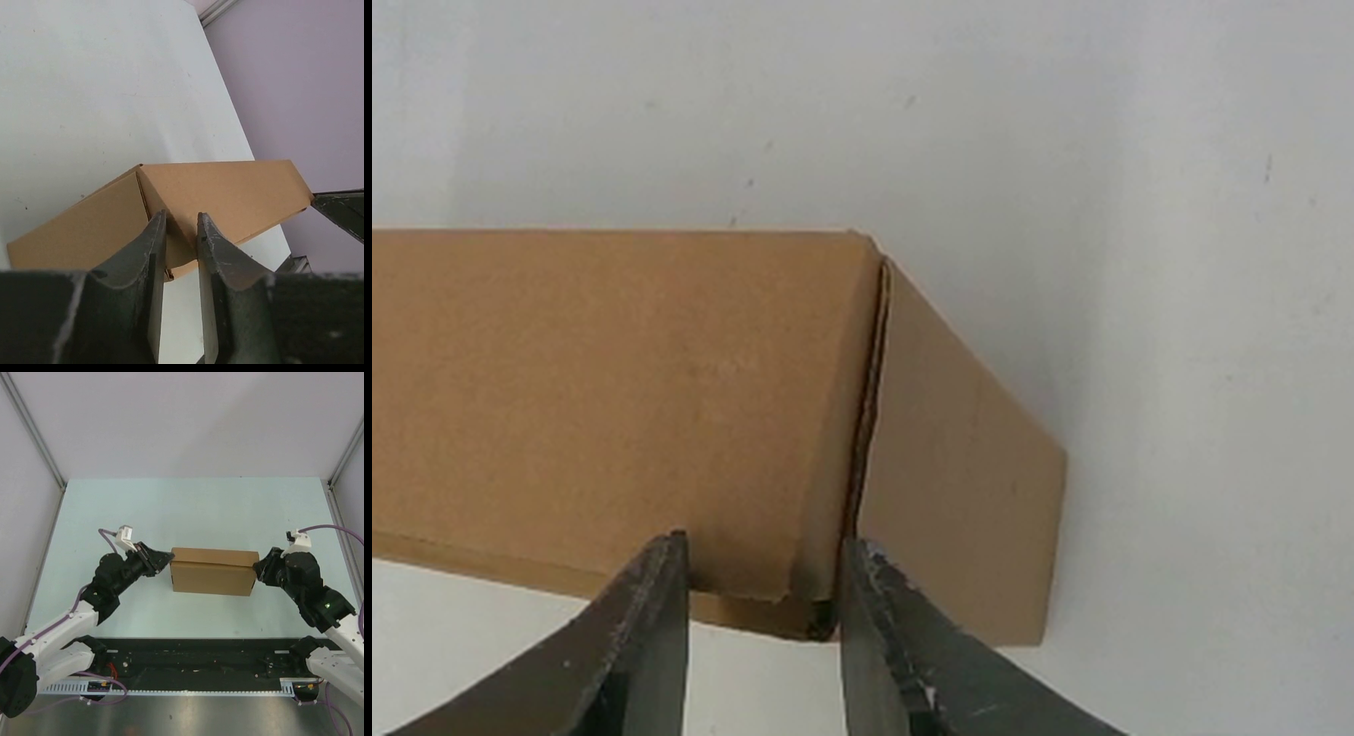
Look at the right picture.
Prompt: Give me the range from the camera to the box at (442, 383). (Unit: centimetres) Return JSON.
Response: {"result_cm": 17.6}

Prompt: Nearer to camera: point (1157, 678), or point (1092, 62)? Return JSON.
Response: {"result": "point (1157, 678)"}

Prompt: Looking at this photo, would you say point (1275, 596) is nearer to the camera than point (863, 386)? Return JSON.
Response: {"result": false}

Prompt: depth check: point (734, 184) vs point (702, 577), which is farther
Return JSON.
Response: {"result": "point (734, 184)"}

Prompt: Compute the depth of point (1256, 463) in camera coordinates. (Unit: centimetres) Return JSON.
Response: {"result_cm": 30.9}

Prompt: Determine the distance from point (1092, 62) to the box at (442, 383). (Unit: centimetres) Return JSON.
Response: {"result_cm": 25.2}

